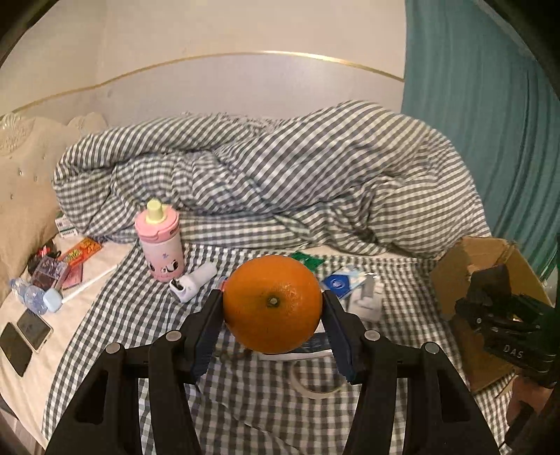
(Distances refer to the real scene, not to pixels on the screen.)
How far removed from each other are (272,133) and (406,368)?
0.391 m

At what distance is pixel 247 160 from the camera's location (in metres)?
0.382

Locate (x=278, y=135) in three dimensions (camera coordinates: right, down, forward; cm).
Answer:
(1.1, -18.6, 35.6)

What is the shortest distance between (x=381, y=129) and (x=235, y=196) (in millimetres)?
320

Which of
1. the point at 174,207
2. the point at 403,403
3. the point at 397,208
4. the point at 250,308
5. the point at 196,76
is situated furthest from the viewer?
the point at 196,76

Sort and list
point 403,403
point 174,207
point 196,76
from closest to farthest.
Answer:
point 403,403 → point 174,207 → point 196,76

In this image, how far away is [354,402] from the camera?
0.222m

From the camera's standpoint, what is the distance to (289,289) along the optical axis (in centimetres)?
9.9

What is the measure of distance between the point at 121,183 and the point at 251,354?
47.4cm

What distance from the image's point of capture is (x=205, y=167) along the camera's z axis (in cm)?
41.6

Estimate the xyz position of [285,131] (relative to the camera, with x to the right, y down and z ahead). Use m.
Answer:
(0.024, -0.196, 0.356)

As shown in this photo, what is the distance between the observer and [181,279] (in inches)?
13.91

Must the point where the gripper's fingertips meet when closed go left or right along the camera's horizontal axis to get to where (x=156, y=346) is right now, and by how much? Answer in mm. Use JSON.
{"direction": "left", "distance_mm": 41}

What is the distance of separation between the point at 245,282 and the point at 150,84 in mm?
1491

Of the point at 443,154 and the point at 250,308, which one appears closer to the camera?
the point at 250,308

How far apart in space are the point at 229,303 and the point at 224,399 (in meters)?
0.226

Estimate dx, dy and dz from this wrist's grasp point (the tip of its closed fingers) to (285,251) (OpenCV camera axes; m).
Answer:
(0.031, -0.008, 0.345)

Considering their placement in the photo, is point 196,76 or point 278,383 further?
point 196,76

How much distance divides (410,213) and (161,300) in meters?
0.533

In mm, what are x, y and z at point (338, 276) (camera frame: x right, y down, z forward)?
(126, 69, 392)

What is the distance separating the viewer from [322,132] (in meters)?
0.346

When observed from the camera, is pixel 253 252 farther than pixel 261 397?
Yes

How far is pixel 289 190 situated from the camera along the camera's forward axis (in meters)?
0.396

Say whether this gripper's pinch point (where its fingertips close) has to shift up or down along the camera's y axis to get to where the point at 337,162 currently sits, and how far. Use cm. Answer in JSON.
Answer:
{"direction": "up", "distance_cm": 17.9}

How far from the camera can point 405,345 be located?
0.289 meters

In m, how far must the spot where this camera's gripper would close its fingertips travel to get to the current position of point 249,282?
0.034

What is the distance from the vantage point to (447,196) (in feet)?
1.250
